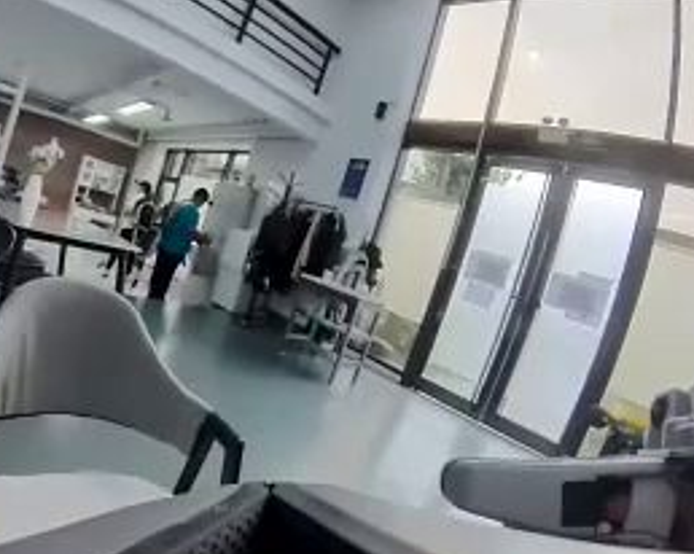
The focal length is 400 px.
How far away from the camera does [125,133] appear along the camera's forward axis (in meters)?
5.410

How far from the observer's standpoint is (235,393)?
96.14 inches

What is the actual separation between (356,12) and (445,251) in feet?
11.295

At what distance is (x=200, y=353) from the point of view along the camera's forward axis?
296.3 cm

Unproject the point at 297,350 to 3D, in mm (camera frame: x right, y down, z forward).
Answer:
(-488, 746, 4016)

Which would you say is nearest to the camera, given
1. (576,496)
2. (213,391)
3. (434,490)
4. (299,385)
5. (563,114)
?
(576,496)

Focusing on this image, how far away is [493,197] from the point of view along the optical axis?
387.1 cm

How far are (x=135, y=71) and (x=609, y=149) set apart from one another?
16.487 ft

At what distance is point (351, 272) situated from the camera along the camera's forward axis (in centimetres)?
387.1

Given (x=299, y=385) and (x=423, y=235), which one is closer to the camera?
(x=299, y=385)

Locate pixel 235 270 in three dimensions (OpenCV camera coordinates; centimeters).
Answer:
(-131.5, -8.4, 468.0)

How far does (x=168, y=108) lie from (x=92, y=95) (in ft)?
4.377

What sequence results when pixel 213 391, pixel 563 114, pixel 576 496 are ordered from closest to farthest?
pixel 576 496, pixel 213 391, pixel 563 114

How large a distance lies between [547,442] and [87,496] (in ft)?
11.545

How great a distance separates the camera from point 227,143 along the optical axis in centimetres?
587.0

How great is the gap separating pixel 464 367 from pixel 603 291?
1.361m

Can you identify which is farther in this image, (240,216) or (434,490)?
(240,216)

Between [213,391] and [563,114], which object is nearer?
[213,391]

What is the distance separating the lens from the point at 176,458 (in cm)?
147.6

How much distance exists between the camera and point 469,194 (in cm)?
393.0

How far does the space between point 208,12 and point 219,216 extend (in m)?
2.499

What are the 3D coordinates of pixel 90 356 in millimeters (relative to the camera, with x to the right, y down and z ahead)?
(-489, 155, 671)

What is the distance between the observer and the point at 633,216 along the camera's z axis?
3.154 meters
